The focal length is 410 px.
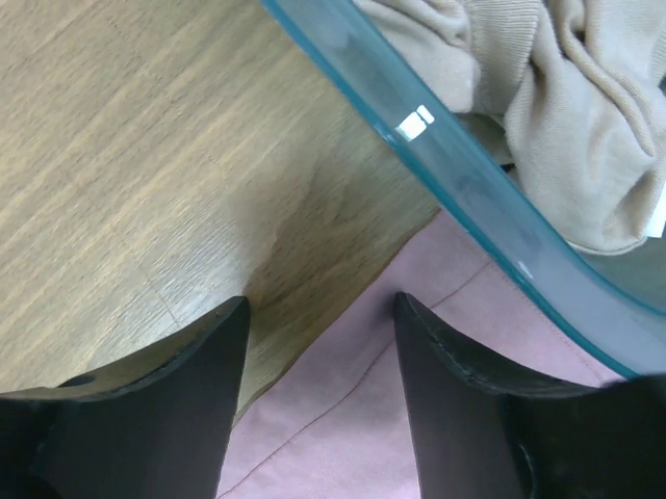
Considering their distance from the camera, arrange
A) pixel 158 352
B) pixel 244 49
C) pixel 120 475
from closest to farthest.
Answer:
pixel 120 475 → pixel 158 352 → pixel 244 49

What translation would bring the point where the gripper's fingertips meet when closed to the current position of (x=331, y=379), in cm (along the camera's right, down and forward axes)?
(0.4, 2.9, 0.7)

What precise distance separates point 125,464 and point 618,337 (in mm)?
88

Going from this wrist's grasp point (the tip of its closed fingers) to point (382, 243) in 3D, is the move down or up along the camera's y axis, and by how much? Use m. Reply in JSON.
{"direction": "up", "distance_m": 0.022}

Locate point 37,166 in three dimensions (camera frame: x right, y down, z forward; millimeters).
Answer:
(-107, -31, 146)

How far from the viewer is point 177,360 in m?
0.087

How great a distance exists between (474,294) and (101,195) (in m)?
0.140

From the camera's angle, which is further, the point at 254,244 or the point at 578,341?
the point at 254,244

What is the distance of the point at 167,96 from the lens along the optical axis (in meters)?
0.143

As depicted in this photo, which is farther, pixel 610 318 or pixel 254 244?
pixel 254 244

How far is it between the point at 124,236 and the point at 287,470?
10.9 cm

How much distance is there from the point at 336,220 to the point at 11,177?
11.8 cm

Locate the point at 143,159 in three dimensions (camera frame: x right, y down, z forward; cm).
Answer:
(-6.9, -3.3, 14.6)

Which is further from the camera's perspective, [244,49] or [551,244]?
[244,49]

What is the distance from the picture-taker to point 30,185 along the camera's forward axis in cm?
14.7

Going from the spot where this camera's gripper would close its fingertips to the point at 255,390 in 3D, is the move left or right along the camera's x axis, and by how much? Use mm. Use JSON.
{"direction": "left", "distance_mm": 25}

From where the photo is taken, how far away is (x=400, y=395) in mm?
157

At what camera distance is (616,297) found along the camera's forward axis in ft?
0.251

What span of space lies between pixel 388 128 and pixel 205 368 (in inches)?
2.78

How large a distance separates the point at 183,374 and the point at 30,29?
137 millimetres

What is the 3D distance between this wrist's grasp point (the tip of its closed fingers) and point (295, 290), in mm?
11

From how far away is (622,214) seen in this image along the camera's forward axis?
117 millimetres

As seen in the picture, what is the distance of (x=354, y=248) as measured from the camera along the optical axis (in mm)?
150

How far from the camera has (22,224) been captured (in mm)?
149

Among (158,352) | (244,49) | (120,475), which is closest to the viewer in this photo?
(120,475)

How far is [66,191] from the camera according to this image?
0.484 ft

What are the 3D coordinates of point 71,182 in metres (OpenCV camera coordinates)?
(-0.095, -0.025, 0.147)
